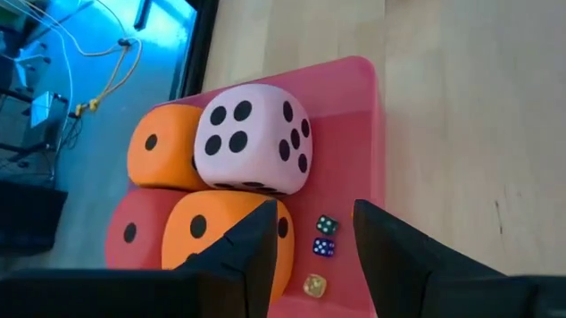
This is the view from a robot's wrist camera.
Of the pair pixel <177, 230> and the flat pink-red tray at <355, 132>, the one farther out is the flat pink-red tray at <355, 132>.
